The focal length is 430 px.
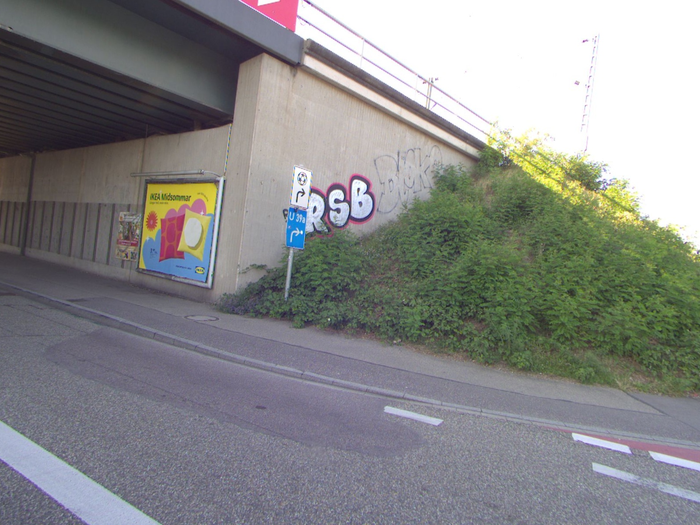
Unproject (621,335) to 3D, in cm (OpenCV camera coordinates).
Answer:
(491, 128, 773)

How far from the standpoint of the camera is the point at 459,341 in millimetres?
8358

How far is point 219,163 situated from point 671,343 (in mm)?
10933

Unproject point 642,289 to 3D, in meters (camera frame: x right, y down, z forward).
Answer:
(6.41, 0.57, 9.40)

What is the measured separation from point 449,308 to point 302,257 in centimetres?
445

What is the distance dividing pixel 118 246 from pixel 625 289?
47.3 ft

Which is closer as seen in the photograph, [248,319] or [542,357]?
[542,357]

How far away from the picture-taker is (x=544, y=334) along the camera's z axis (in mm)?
8533

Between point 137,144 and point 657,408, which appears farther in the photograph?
point 137,144

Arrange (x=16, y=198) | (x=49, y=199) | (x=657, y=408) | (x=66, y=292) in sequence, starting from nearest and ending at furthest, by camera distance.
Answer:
1. (x=657, y=408)
2. (x=66, y=292)
3. (x=49, y=199)
4. (x=16, y=198)

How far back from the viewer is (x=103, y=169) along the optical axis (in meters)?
15.3

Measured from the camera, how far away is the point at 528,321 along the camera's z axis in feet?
27.0

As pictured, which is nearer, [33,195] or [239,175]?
[239,175]

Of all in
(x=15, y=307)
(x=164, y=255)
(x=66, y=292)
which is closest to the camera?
(x=15, y=307)

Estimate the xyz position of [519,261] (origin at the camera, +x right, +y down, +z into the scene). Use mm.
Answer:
(3618, -12, 9213)

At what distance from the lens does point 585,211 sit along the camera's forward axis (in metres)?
11.9

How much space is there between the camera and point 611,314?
8.99m

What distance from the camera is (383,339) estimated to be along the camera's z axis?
8304mm

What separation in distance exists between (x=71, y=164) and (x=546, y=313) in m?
17.7

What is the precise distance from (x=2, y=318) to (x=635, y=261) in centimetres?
1311

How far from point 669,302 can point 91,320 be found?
38.9 ft

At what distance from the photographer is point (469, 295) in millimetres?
9131

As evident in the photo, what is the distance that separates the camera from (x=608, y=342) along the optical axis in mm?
7837
